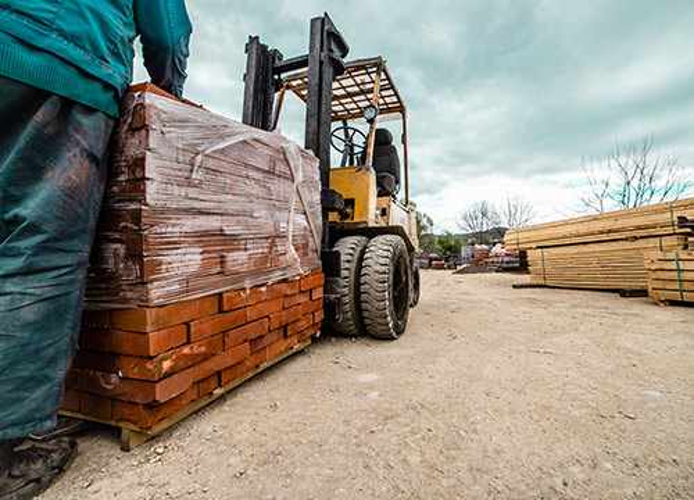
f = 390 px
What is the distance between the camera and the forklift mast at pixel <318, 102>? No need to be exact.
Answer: It's about 232 centimeters away.
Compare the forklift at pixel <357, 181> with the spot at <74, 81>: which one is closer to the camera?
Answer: Looks like the spot at <74, 81>.
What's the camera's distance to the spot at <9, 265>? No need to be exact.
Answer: The depth is 93 centimeters.
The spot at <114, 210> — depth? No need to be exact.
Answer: It's roughly 114 centimeters from the lens.
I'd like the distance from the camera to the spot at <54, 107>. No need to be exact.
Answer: About 98 centimeters from the camera.
